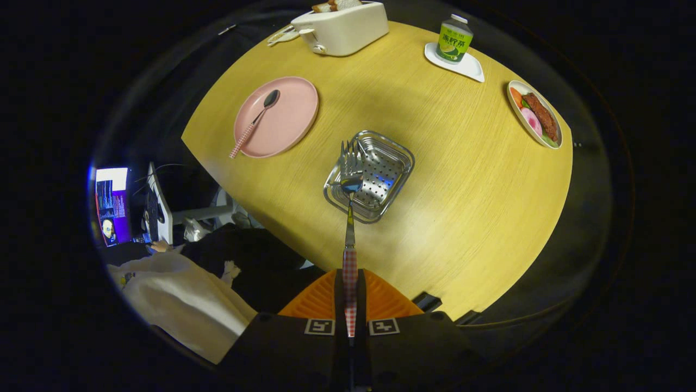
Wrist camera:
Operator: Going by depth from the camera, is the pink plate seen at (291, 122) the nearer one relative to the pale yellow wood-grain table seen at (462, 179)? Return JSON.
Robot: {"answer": false}
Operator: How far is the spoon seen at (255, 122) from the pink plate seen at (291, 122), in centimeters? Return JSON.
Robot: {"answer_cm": 9.1}
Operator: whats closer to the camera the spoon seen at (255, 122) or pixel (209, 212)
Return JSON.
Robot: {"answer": "spoon seen at (255, 122)"}
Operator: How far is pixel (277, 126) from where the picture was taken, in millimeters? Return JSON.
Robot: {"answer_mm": 300}
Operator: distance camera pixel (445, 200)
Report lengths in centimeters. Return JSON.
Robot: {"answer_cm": 25.8}
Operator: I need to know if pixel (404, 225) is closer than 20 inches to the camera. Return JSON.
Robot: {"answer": true}
